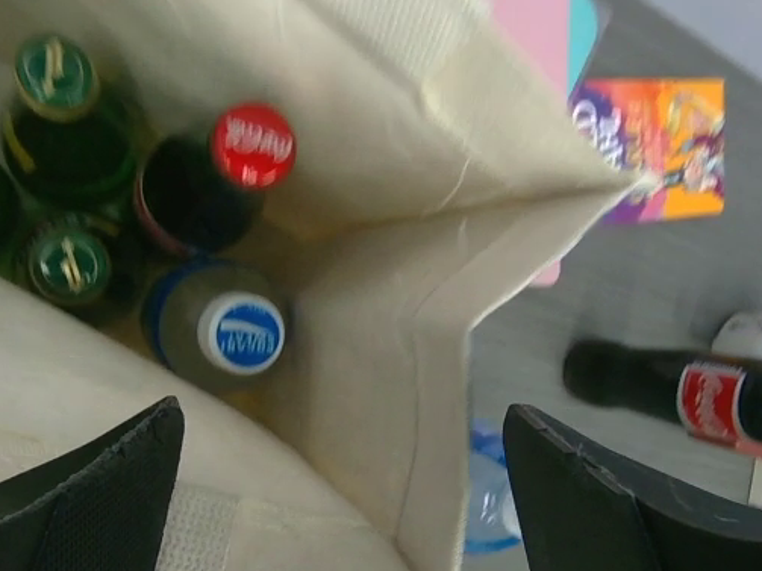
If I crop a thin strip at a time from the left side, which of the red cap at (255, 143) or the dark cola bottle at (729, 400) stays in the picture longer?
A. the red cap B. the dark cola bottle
B.
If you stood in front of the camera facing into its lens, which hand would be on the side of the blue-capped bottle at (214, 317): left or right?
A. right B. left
A.
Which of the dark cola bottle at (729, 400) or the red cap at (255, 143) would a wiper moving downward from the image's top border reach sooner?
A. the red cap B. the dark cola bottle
A.
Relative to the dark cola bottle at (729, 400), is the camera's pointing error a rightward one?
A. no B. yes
A.
